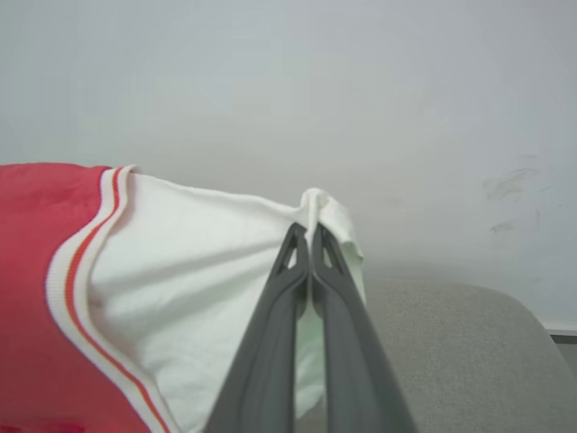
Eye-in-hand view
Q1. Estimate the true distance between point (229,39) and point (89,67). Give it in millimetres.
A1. 251 mm

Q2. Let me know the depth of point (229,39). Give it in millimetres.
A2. 427 mm

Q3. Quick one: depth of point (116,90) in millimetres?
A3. 503 mm

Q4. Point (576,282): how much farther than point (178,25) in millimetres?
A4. 131 mm

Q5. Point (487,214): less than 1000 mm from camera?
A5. yes

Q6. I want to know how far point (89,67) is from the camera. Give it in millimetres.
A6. 489 mm

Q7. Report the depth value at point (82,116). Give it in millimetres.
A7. 544 mm

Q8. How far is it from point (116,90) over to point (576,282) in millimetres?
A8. 963 mm

